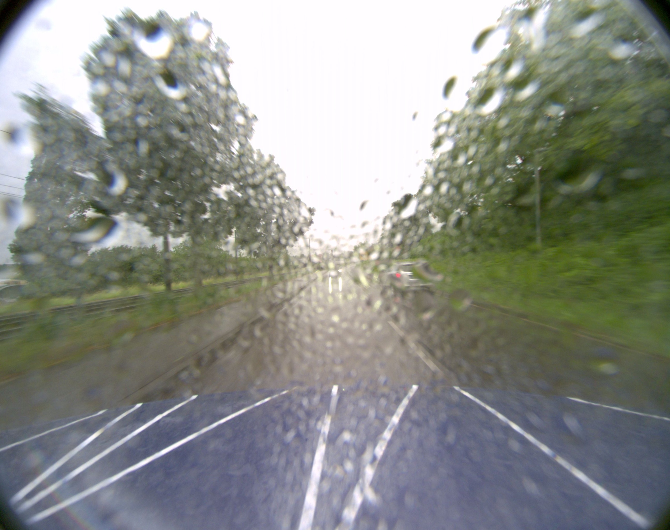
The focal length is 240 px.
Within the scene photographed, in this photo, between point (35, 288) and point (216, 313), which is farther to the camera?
point (35, 288)

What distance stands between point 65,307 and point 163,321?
568 inches

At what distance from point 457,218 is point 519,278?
41.2 feet

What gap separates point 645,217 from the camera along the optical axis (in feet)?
31.0

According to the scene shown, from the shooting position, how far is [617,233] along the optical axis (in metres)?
10.6

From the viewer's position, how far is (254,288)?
505 inches

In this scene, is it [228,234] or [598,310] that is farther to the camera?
[228,234]

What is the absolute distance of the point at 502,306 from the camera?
7.74 metres

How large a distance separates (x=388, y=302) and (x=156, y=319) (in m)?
8.80

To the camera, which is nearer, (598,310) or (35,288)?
(598,310)

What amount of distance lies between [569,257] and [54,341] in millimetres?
13993

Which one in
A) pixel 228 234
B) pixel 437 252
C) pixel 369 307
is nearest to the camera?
pixel 369 307

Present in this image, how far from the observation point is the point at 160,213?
8710 mm

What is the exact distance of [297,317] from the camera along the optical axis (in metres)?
7.64

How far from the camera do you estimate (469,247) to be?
2259 cm

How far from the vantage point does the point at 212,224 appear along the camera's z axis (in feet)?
31.4

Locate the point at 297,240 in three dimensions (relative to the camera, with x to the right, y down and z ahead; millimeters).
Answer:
(-3049, -2152, 18627)

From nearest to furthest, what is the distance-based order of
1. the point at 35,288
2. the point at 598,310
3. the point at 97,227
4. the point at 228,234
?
1. the point at 598,310
2. the point at 228,234
3. the point at 35,288
4. the point at 97,227

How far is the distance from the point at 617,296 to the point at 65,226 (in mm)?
77734

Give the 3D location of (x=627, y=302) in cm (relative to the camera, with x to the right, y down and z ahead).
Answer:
(637, 76, 515)

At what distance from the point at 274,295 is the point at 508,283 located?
1026cm

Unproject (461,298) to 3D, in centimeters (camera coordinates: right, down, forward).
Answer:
(509, 125, 956)

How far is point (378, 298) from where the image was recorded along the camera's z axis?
37.3 ft
